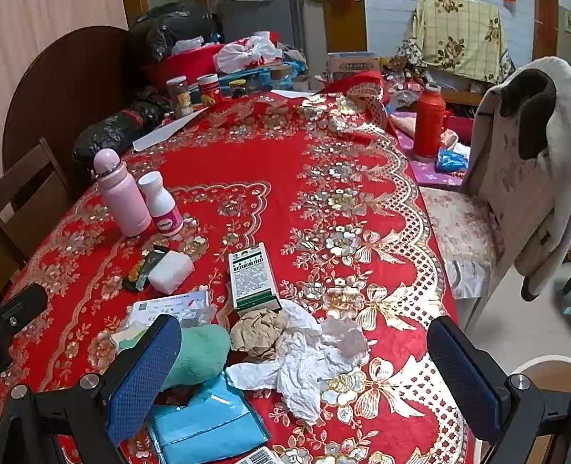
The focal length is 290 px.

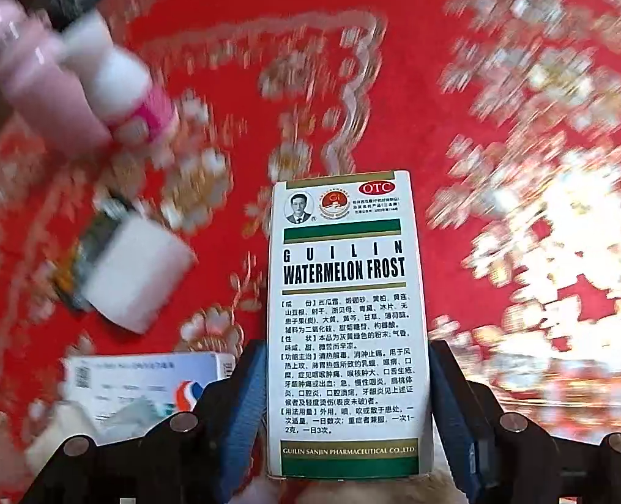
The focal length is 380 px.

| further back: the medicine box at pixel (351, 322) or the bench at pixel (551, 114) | the bench |
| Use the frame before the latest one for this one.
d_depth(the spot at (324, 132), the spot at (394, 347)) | 43.0 cm |
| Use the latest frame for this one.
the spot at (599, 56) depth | 20.1 cm |
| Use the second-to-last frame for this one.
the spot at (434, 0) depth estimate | 167.1 cm |
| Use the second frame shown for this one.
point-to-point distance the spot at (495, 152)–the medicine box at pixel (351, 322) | 14.4 cm |
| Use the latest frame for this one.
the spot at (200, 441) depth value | 7.5 cm |
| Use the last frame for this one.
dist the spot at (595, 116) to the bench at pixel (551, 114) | 3.4 cm |
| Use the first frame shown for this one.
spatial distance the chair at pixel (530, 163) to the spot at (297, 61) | 133.4 cm |
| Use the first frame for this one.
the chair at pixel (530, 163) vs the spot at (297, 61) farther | the spot at (297, 61) |
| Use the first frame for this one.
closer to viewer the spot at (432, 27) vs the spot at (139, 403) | the spot at (139, 403) |
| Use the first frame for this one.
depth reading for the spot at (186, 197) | 57.6 cm |
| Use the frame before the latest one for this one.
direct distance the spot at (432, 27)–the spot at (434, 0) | 27.3 cm |
